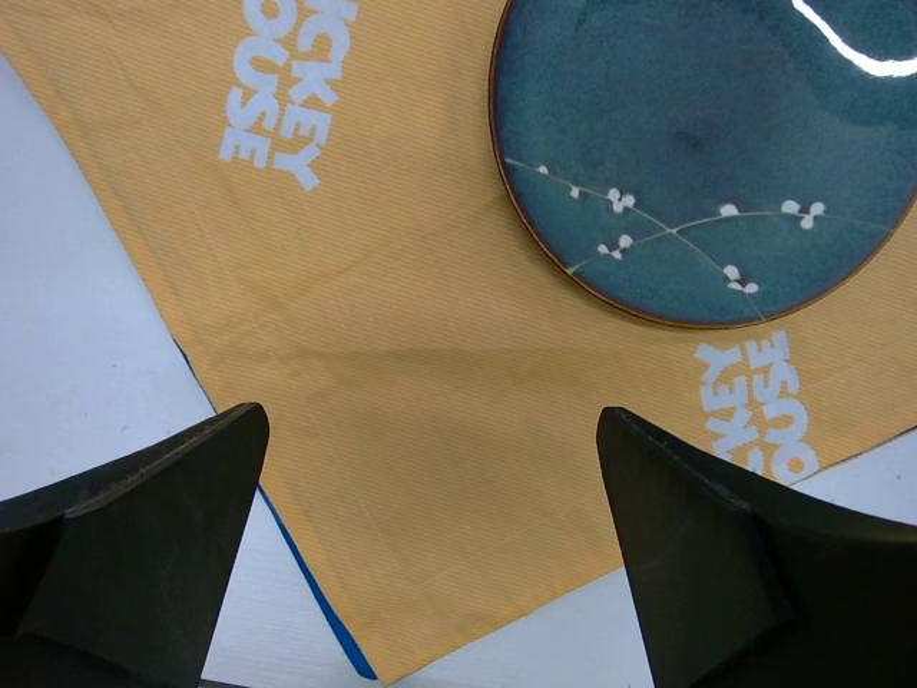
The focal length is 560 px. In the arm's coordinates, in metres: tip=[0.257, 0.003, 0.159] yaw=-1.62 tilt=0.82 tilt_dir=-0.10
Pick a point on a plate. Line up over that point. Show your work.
Plate: at (708, 156)
Where the gripper would land: (430, 367)
Offset right in the picture ≈ 0.140 m
Offset up in the picture ≈ 0.107 m
Picture right, in the arm's axes = (cos(yaw), sin(yaw)) = (cos(-1.62), sin(-1.62)) = (-0.049, -0.999)
Picture up, in the arm's axes = (-sin(yaw), cos(yaw)) = (0.999, -0.049)
Move = offset right · picture right + offset up · picture up = 0.140 · (-0.049, -0.999) + 0.107 · (0.999, -0.049) = (0.100, -0.145) m
Goal = tip + move = (0.257, 0.003) + (0.100, -0.145) = (0.357, -0.142) m
Length of the move = √(0.100² + (-0.145)²) = 0.176 m
Lined up before the move (within 0.02 m)? 0.176 ≥ 0.02, so no
